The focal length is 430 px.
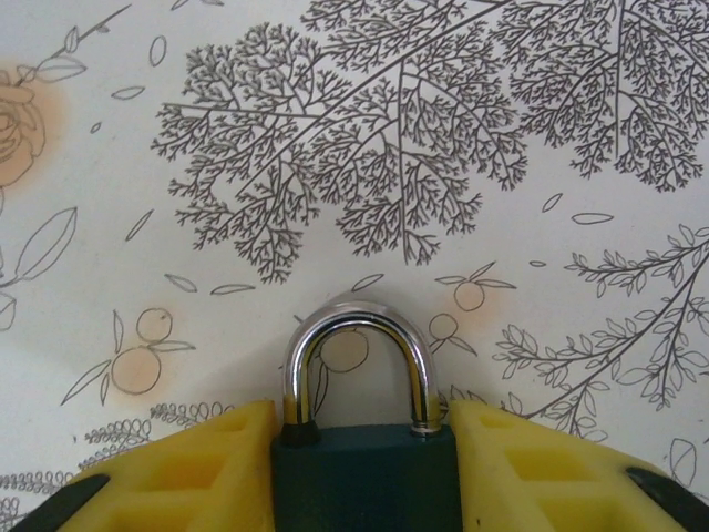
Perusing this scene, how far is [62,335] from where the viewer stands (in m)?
0.099

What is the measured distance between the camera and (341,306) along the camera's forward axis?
0.305 ft

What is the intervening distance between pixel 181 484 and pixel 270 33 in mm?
98

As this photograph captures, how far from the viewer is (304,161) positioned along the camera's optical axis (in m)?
0.100

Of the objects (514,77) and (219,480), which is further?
(514,77)

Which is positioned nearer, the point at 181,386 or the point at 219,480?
the point at 219,480

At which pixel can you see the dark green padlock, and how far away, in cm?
[357, 476], 8.3 cm

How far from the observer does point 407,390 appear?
0.314ft

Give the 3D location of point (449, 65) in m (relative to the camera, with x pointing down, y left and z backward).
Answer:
(-0.047, -0.021, -0.101)

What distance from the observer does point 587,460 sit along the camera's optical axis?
0.216 feet

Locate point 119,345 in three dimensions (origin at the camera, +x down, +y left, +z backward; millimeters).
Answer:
(18, 55, -99)

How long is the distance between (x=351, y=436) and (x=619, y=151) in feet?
0.286

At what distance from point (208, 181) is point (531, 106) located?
0.252ft

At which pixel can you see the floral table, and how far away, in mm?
(222,65), 103 mm

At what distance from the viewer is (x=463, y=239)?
0.098 metres

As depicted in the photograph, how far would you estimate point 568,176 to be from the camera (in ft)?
0.321

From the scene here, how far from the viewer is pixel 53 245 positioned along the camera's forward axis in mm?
101

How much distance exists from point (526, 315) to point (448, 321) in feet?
0.058
